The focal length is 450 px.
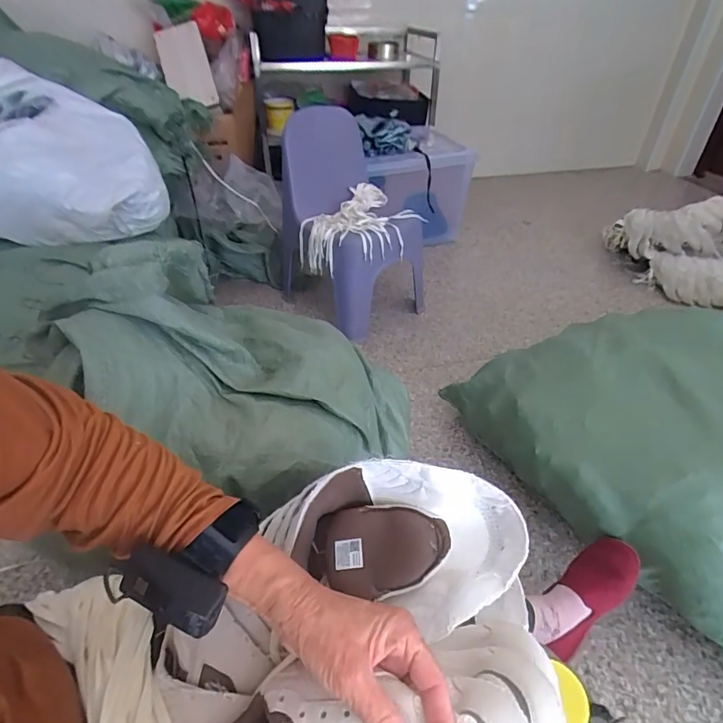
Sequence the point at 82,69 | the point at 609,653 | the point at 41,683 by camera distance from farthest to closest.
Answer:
the point at 82,69 → the point at 609,653 → the point at 41,683

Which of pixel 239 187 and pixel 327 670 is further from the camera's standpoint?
pixel 239 187

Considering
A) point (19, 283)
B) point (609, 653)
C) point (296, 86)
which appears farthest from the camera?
point (296, 86)

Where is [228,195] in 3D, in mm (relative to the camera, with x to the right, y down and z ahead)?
(-487, -605, 1657)

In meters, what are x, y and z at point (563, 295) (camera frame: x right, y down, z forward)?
(0.712, -0.234, 1.597)

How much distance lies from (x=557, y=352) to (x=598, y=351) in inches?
3.05

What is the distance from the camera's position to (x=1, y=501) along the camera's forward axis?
301mm

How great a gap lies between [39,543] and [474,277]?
1.423 meters

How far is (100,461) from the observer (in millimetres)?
336

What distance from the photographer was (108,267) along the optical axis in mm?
597

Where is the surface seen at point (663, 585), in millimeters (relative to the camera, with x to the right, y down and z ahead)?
(465, 344, 698)

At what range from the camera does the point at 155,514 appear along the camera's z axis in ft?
1.091

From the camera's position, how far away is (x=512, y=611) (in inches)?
16.71

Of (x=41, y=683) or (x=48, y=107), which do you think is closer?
(x=41, y=683)

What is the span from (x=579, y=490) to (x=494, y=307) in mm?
840

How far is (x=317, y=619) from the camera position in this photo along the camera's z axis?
309 millimetres

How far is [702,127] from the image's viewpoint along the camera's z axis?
2054mm

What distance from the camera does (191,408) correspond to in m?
0.584

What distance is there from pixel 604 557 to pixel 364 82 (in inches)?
77.09

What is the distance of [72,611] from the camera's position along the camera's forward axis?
0.423 meters

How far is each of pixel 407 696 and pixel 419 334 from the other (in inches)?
46.31

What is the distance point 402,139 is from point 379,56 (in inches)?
17.58

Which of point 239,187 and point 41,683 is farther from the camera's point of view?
point 239,187
